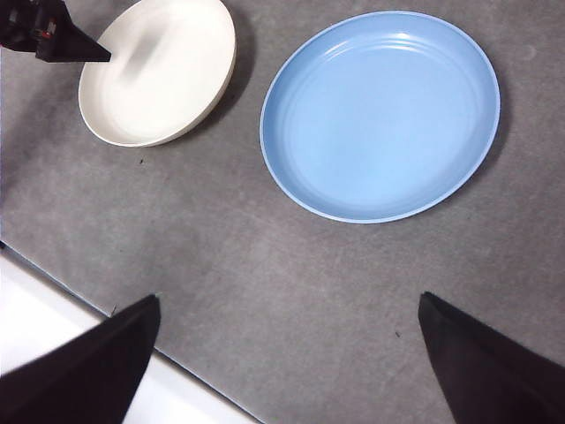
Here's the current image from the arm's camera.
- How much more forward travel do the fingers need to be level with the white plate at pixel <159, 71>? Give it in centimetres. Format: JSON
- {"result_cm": 38.7}
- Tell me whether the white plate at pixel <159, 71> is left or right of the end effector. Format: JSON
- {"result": "left"}
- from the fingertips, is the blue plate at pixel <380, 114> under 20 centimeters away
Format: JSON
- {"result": false}
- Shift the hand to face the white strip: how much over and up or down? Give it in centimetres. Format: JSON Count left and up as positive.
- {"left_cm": 25.7, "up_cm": -18.2}
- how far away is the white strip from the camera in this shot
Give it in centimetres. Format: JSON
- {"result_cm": 40.9}
